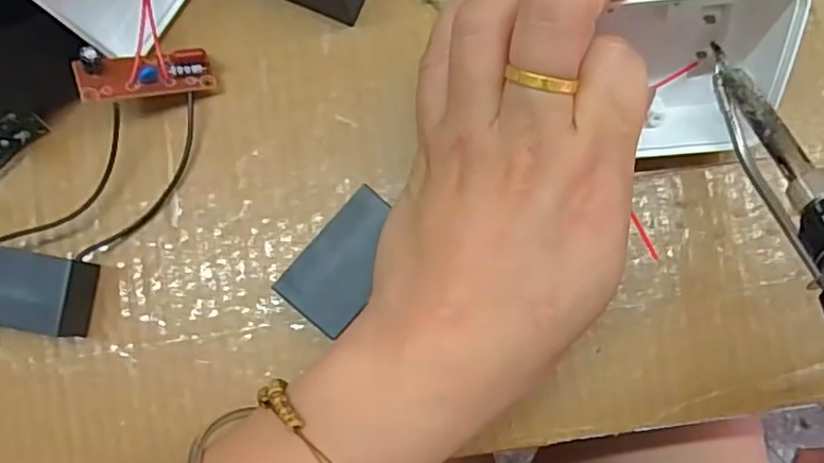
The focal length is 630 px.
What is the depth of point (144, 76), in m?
0.216
